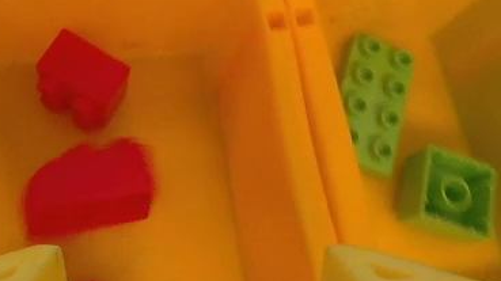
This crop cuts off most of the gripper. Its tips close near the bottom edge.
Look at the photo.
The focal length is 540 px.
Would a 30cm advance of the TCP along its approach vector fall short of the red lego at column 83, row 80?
no
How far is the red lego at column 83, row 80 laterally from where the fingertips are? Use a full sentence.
Lining my fingers up with the red lego at column 83, row 80 takes a sideways move of 4.1cm to the left.
